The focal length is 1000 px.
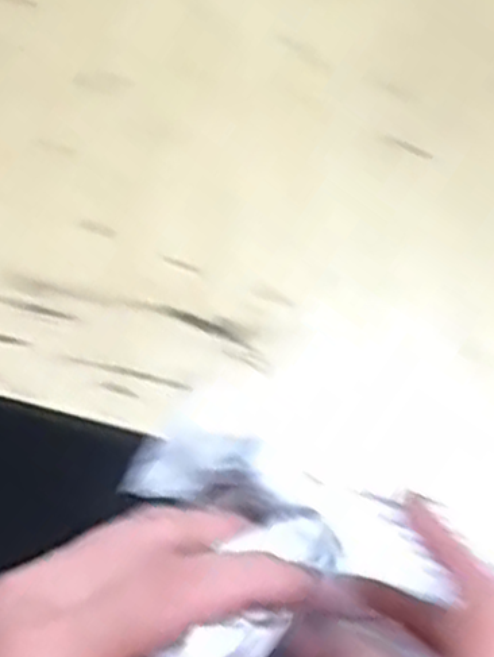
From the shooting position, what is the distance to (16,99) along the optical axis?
21.22 inches

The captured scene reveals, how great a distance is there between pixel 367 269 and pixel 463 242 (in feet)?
0.165

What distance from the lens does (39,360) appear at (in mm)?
489

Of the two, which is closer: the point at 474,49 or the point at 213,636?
the point at 213,636

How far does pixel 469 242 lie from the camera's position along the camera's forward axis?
50.5 centimetres

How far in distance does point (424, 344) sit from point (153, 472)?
217 millimetres

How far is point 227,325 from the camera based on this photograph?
1.634 feet

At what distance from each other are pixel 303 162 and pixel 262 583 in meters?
0.277

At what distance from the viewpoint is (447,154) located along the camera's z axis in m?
0.508

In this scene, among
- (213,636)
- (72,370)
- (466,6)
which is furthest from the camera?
(466,6)

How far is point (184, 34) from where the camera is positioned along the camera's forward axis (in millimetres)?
548

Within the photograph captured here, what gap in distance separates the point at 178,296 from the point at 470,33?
0.695 feet

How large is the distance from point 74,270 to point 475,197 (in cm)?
20.7

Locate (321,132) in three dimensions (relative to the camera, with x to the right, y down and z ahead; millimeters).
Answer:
(38, -101, 515)

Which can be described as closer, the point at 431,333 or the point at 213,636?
the point at 213,636

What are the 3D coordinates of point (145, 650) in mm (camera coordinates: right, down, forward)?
(-28, 88, 272)

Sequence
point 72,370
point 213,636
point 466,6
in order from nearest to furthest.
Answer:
point 213,636 → point 72,370 → point 466,6

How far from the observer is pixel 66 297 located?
50.4 centimetres

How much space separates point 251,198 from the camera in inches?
20.11

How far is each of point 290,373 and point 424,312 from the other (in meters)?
0.075

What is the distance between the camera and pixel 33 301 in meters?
0.499

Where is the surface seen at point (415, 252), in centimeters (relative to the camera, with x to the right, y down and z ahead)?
(8.5, -3.8, 50.5)
